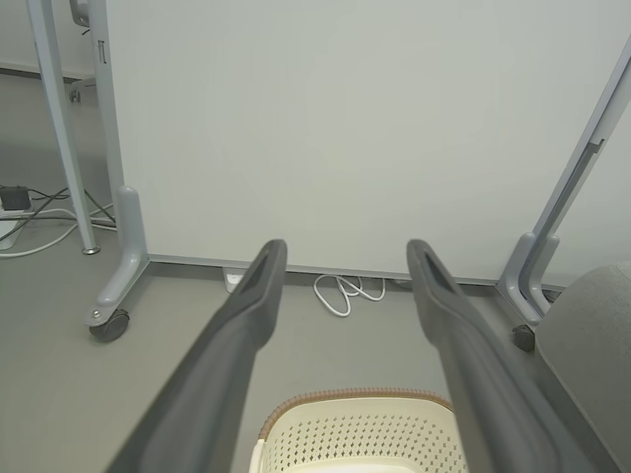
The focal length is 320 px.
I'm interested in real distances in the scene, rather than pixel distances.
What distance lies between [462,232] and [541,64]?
15.58 inches

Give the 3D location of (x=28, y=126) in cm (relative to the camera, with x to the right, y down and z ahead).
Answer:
(-132.9, -51.2, 158.2)

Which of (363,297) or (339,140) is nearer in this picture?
(339,140)

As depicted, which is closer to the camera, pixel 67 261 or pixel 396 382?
pixel 396 382

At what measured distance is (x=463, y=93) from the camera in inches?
23.26

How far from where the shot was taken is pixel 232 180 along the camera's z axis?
0.69 m

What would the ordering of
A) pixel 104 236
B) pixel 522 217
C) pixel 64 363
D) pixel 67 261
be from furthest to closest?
pixel 104 236 > pixel 67 261 > pixel 522 217 > pixel 64 363

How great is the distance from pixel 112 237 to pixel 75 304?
0.861 ft

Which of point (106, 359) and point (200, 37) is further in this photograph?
point (106, 359)

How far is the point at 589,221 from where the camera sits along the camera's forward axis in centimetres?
75.0

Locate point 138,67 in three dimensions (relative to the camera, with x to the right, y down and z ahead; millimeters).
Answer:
(-304, -292, 573)

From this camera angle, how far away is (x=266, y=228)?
748 mm

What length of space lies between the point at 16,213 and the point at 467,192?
3.902 feet

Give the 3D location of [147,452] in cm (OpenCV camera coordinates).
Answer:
(-2.6, 3.3, 5.2)

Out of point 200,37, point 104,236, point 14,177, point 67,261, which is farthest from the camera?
point 14,177

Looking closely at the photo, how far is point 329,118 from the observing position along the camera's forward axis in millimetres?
619

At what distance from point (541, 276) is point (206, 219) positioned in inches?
34.97

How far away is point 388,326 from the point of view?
76.5 cm

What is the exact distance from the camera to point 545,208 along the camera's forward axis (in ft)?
2.40

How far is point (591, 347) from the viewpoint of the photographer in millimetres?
473

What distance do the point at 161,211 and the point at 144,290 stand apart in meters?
0.20

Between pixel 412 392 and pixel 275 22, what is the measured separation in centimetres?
62.8

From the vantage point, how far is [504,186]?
698mm
